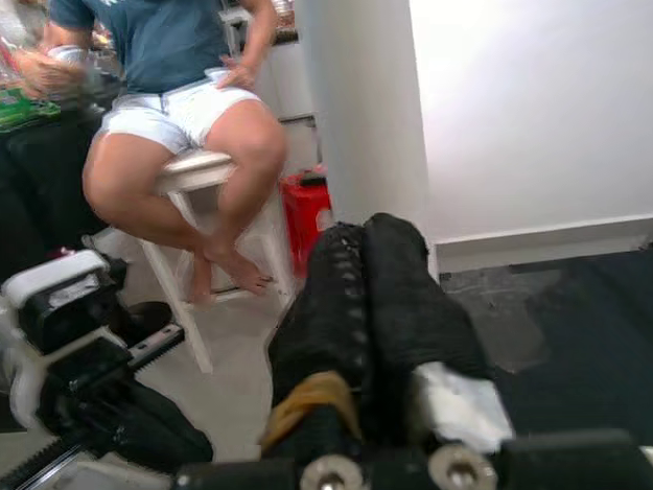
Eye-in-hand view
**Question:** Estimate the distance between the camera and the stool at (196, 176).
[a] 102.6 cm [b] 218.4 cm [c] 48.2 cm
**Answer:** [a] 102.6 cm

**Question:** Which is further off, the spot at pixel (297, 374) or the spot at pixel (541, 419)?
[a] the spot at pixel (297, 374) [b] the spot at pixel (541, 419)
**Answer:** [b] the spot at pixel (541, 419)

**Question:** What depth does the camera see the spot at pixel (182, 166) at?
[a] 66.5 cm [b] 101.1 cm
**Answer:** [b] 101.1 cm

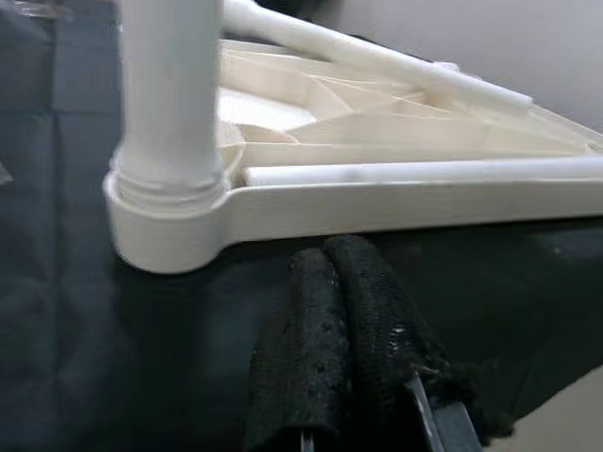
**Question:** Estimate the distance between the camera and the spot at pixel (175, 239).
[a] 17.4 cm [b] 31.0 cm [c] 9.8 cm
**Answer:** [a] 17.4 cm

**Question:** Which is further off, the corner socket at (171, 216) or the spot at pixel (516, 265)?
[a] the spot at pixel (516, 265) [b] the corner socket at (171, 216)
**Answer:** [a] the spot at pixel (516, 265)

**Question:** What depth does the camera see the spot at pixel (152, 384) at?
[a] 3.8 cm [b] 7.3 cm [c] 14.3 cm [d] 1.9 cm
**Answer:** [c] 14.3 cm

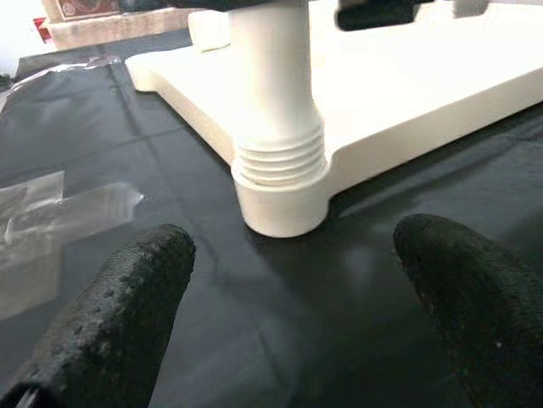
**Question:** Estimate the distance between the camera and the round corner socket at (282, 209).
[a] 18.1 cm [b] 12.2 cm
**Answer:** [a] 18.1 cm

**Question:** Which is further off, the spot at pixel (18, 301) or the spot at pixel (431, 135)?
[a] the spot at pixel (431, 135) [b] the spot at pixel (18, 301)
**Answer:** [a] the spot at pixel (431, 135)

**Question:** What depth does the camera see the spot at pixel (277, 36) at?
[a] 6.2 cm [b] 13.6 cm [c] 9.2 cm [d] 4.2 cm
**Answer:** [b] 13.6 cm

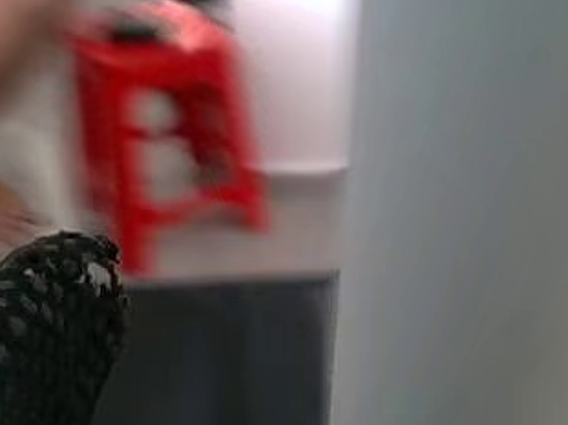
**Question:** Estimate the distance between the camera and the spot at pixel (378, 356).
[a] 4.2 cm [b] 10.6 cm [c] 6.7 cm [d] 2.6 cm
**Answer:** [c] 6.7 cm

**Question:** What depth does the camera see the spot at pixel (391, 243) at?
[a] 8.8 cm [b] 6.2 cm [c] 12.3 cm
**Answer:** [b] 6.2 cm

